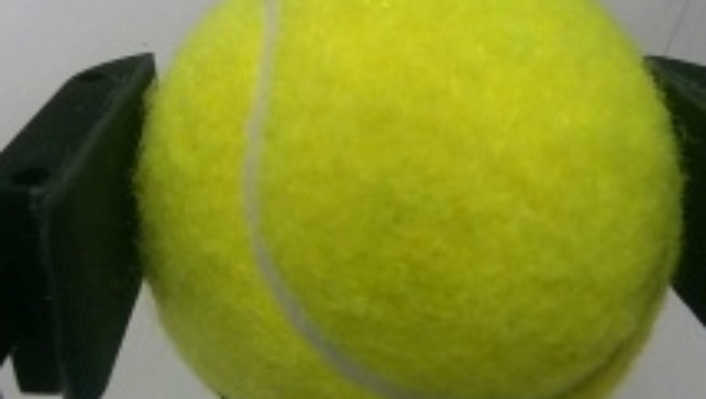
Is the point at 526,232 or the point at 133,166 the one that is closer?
the point at 526,232

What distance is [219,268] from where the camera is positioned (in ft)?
0.220

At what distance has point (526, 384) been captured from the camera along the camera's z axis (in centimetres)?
6.5

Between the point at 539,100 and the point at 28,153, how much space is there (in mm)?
52

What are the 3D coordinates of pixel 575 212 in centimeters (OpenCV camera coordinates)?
(1.9, 0.1, 6.3)

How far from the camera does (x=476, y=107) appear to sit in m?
0.061

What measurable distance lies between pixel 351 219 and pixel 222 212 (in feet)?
0.043

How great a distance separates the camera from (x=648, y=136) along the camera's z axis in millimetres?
69

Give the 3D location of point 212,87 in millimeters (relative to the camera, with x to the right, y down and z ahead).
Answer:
(-14, -11, 70)

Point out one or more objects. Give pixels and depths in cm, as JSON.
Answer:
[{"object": "tennis ball", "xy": [410, 202], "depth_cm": 6.0}]

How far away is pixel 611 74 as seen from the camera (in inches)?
2.71

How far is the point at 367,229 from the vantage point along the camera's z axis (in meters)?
0.060

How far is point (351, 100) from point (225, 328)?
0.082 feet

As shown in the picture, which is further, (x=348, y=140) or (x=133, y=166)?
(x=133, y=166)

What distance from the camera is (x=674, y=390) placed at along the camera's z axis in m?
0.182

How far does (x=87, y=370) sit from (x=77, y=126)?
27 mm

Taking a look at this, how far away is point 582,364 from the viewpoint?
2.62 inches
